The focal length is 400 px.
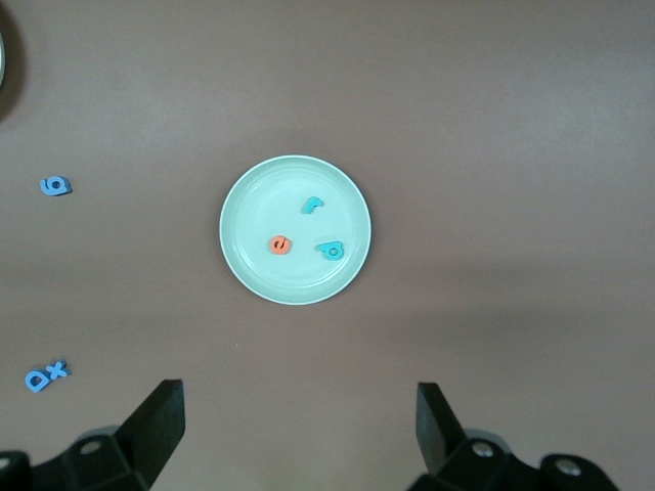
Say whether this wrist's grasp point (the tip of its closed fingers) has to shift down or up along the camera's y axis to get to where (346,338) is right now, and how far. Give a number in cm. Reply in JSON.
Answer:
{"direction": "down", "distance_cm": 7.2}

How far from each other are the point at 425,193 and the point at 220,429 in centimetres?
46.3

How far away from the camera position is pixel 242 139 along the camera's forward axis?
1.718 ft

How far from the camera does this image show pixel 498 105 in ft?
1.70

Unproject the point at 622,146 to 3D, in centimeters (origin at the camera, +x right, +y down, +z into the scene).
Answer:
(39.5, -13.6, 52.9)

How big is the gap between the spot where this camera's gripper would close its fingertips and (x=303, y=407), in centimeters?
46.9

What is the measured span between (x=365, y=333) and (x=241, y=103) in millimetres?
360

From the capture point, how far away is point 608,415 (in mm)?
600

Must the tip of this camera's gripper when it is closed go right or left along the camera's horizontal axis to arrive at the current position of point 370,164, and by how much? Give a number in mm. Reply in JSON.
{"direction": "right", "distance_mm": 66}

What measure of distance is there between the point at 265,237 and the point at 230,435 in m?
0.31

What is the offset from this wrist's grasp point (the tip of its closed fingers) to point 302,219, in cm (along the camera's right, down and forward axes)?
(-2.7, -9.7, 37.5)

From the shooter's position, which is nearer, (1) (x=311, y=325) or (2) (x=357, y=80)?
(2) (x=357, y=80)

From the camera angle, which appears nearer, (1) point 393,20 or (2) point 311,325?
(1) point 393,20

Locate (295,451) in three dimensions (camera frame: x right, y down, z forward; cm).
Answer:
(-5.4, 31.6, 60.9)

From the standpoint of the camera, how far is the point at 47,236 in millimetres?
544

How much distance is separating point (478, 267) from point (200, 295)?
39.6cm

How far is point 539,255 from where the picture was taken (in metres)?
0.56

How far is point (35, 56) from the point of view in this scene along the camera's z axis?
0.50 metres

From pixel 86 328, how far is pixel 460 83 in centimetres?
62.2

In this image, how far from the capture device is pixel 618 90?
516mm

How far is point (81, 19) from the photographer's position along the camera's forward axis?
496 mm

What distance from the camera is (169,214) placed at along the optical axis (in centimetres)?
54.1

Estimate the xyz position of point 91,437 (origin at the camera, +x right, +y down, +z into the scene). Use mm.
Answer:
(-67, 53, 110)

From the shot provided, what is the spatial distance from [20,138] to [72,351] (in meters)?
0.30
